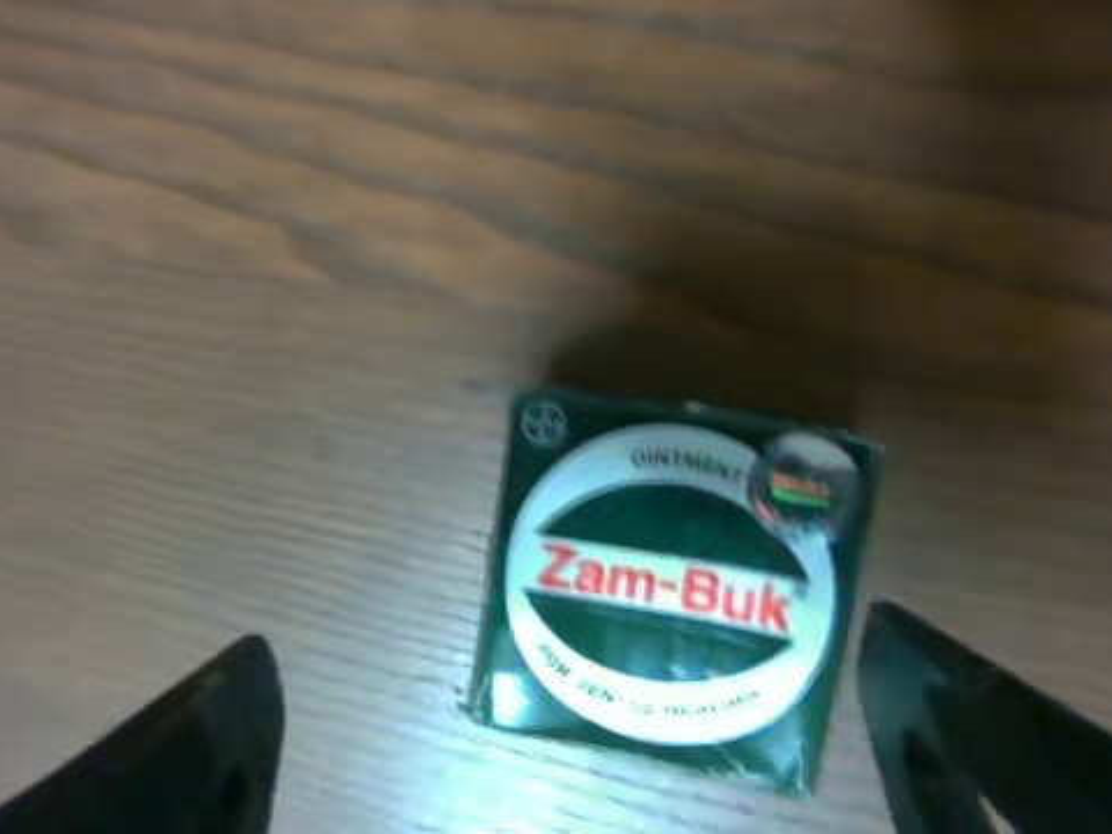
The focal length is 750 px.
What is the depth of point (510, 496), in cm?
13.2
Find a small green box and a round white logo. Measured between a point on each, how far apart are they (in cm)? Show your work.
Small green box: at (682, 520), depth ≈ 12.7 cm
Round white logo: at (714, 710), depth ≈ 12.7 cm
Gap across the image ≈ 3.3 cm
Depth gap = 12.7 − 12.7 = 0.0 cm
Straight-line distance = √(gap across the image² + depth gap²) = √(3.3² + 0.0²) = 3.3 cm
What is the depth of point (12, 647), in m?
0.187
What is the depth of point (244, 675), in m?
0.087
